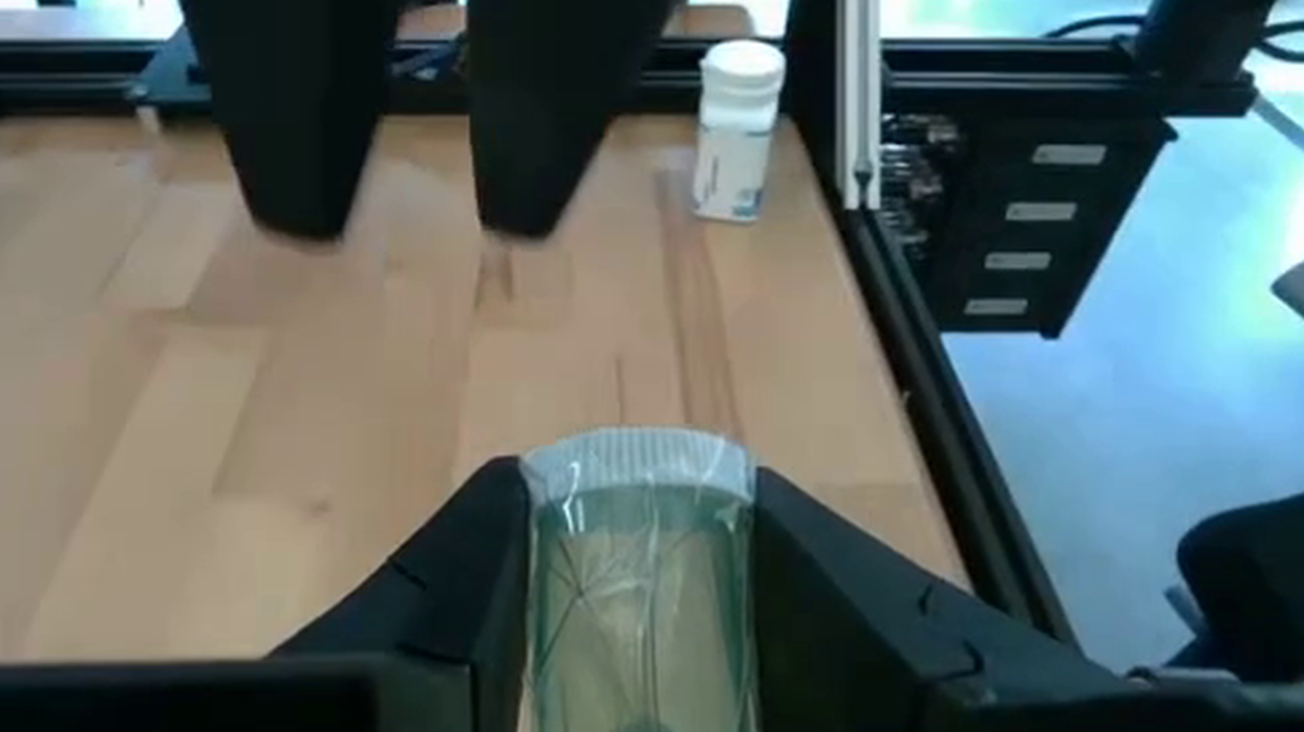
(1) The small bottle at pixel (744, 65) length? Tell me briefly.
Solution: The longest side of the small bottle at pixel (744, 65) is approximately 90mm.
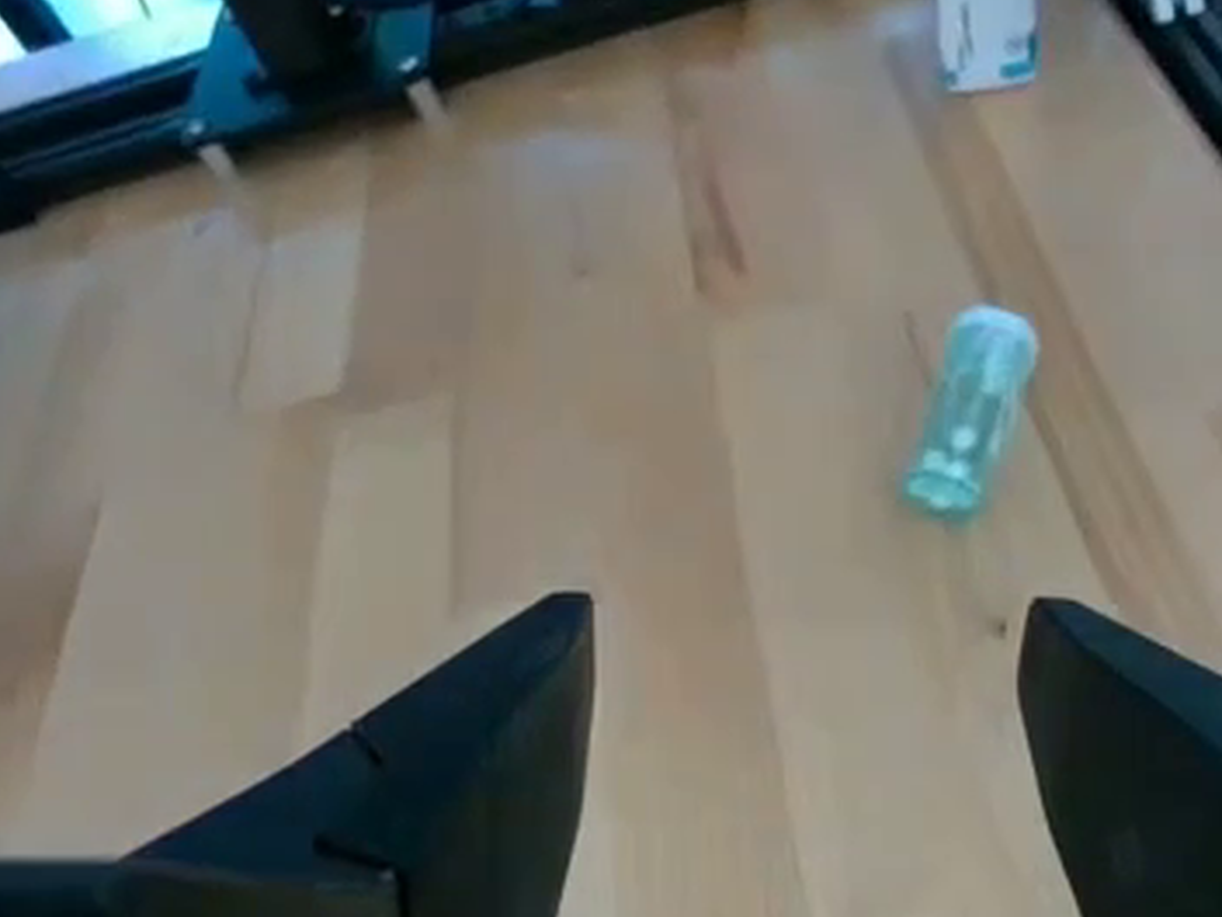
(2) The bottle at pixel (991, 359) length? Tell me briefly.
Solution: The longest side of the bottle at pixel (991, 359) is approximately 65mm.
